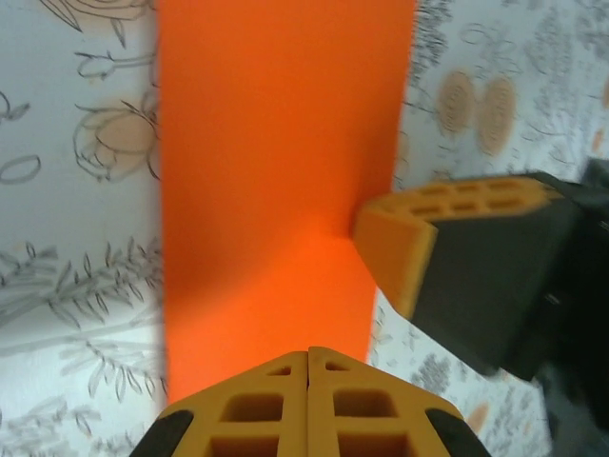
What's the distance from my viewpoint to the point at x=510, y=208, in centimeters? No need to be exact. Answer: Around 11 centimeters.
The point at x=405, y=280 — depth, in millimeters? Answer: The depth is 121 millimeters.
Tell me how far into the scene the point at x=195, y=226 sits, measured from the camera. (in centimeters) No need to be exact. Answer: I'd estimate 11 centimeters.
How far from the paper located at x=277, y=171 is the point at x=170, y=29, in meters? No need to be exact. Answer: I get 0.05 meters.
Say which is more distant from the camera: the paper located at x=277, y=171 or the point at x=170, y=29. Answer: My answer is the paper located at x=277, y=171.
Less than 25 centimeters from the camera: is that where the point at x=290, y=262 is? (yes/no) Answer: Yes
